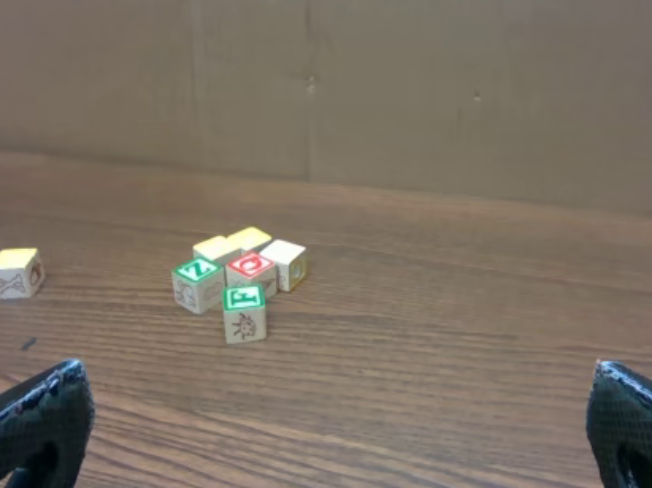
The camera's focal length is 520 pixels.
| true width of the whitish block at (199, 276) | 4.0 cm |
